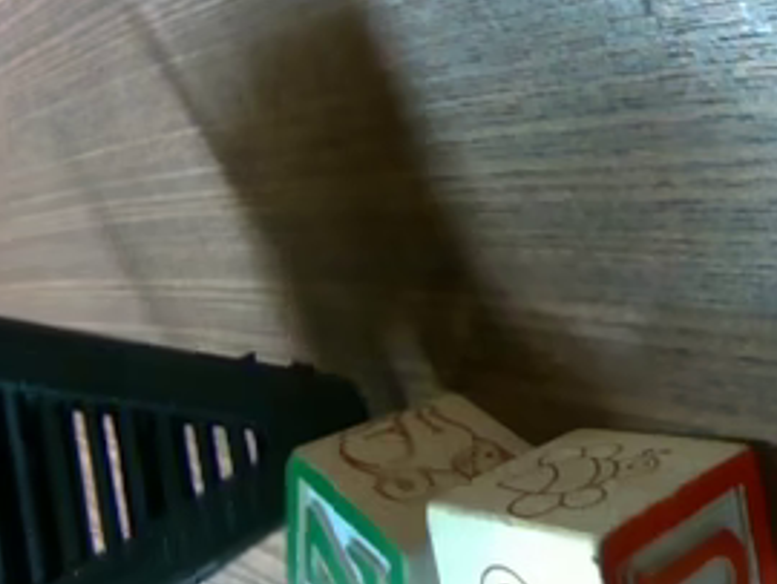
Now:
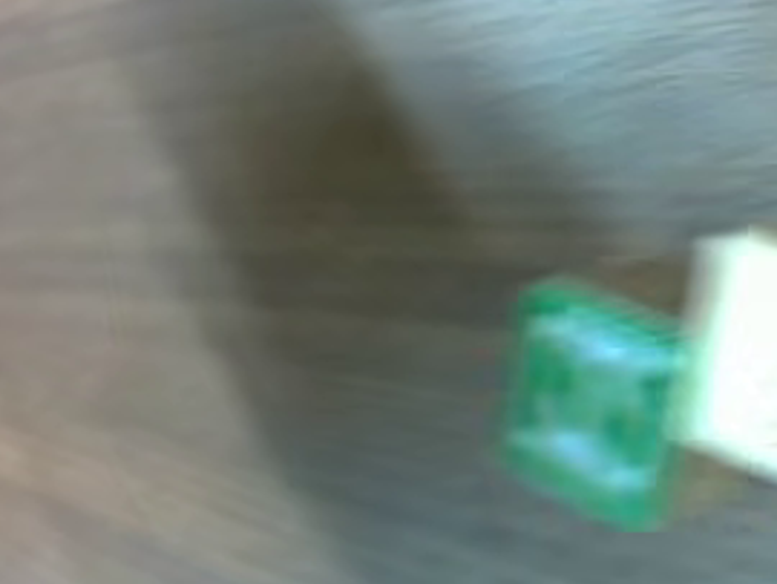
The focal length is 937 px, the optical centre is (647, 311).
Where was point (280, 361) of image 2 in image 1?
[201, 331]
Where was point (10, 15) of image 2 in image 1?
out of view
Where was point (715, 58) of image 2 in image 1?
out of view
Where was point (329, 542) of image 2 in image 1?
hidden
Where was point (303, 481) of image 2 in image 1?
hidden
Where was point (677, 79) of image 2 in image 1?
out of view
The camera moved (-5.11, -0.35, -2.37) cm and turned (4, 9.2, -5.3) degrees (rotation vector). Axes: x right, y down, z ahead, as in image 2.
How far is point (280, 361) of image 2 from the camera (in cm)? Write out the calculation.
Match in image 1: (201, 331)
Lens distortion: small
Corrected for the turn = (201, 331) rotated by (-4, -9.2, 5.3) degrees = (-5, 349)
Parallax in x = -5 - 280 = -285 px
Pixels from centre = -5 - 647 = -652 px
Depth = (focal length * move right - pixels from centre * move ahead) / parallax = (937 * (-5.11) - (-652) * (-2.37)) / (-285) = (-4788.07 - 1545.24) / (-285) = -6333.31 / (-285) = 22.2 cm
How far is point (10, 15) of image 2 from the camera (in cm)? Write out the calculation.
Match in image 1: out of view, so can't triangulate
Estimated depth: about 27.5 cm
